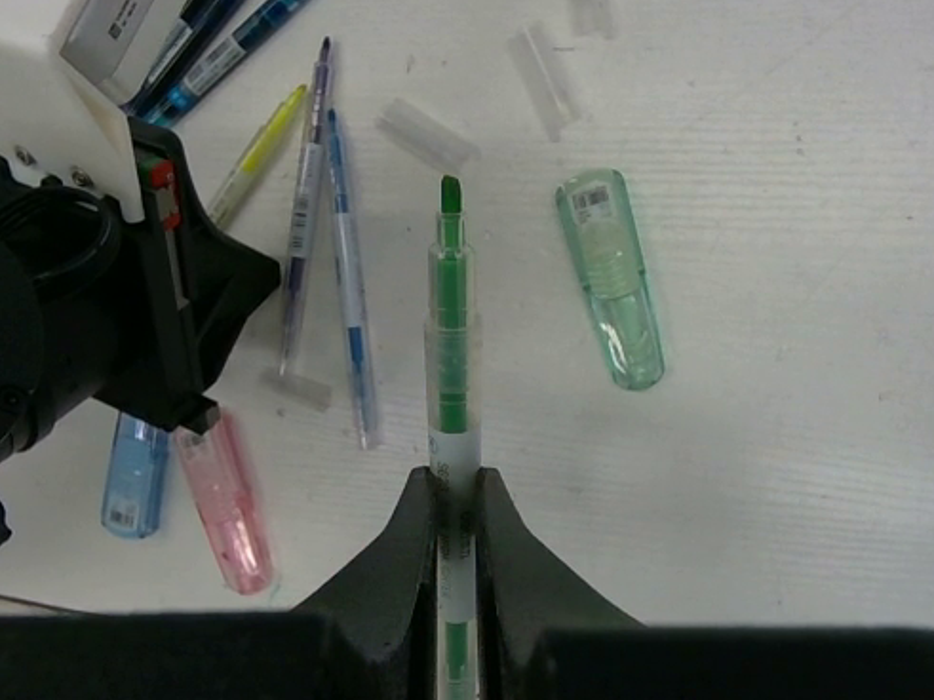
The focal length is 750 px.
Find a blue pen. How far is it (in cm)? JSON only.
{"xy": [349, 269], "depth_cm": 32.0}
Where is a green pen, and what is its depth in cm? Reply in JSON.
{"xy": [455, 446], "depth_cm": 13.4}
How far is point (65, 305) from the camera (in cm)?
19.8
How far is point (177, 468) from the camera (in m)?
0.355
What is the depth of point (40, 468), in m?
0.375
